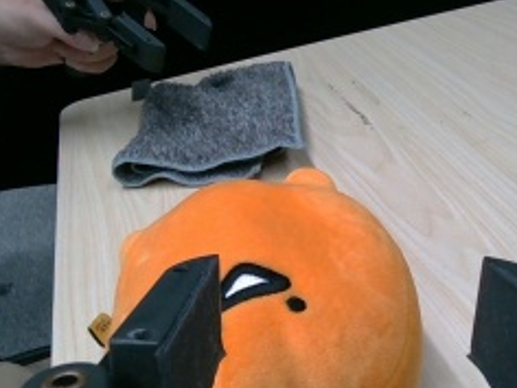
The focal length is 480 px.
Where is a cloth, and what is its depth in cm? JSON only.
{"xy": [211, 123], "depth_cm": 38.8}
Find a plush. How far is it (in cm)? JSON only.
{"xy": [299, 255], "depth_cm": 16.0}
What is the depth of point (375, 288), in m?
0.161
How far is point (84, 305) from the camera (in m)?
0.291
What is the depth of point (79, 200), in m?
0.372
